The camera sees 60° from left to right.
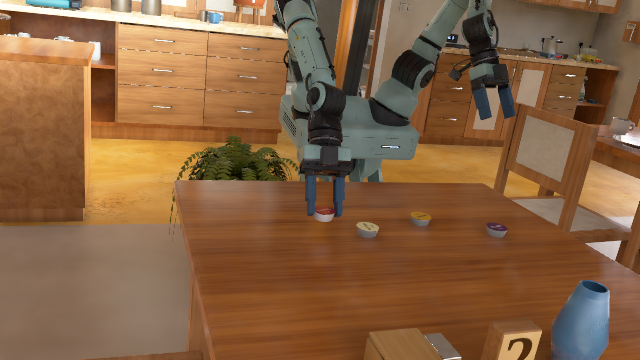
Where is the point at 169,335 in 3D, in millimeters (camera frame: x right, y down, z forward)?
(-532, 549, 1943)

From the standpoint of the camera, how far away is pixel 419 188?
1413mm

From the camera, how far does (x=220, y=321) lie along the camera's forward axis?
746mm

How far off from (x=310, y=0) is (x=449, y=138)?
4243 millimetres

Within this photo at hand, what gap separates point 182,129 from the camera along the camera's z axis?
4.26m

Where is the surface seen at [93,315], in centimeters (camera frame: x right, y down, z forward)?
(-82.3, 49.2, 199.8)

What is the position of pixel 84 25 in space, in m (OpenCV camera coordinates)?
(-1.861, -1.221, 4.344)

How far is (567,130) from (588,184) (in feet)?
9.37

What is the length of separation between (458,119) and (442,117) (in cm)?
17.6

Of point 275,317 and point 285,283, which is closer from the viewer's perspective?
point 275,317

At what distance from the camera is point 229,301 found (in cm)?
79.6

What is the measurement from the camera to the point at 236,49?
13.492ft

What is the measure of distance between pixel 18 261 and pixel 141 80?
6.528 ft

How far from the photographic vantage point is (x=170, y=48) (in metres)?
3.96

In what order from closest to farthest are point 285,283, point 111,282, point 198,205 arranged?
point 285,283
point 198,205
point 111,282

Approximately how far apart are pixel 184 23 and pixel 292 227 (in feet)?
10.60

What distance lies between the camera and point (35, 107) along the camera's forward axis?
2483 mm

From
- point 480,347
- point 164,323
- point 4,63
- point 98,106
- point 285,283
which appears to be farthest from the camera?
point 98,106

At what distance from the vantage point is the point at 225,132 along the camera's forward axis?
4.37 meters

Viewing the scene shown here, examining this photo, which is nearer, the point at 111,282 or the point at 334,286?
the point at 334,286

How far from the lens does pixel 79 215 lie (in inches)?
106.64

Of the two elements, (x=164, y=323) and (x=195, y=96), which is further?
(x=195, y=96)

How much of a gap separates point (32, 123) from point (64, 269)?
713 millimetres
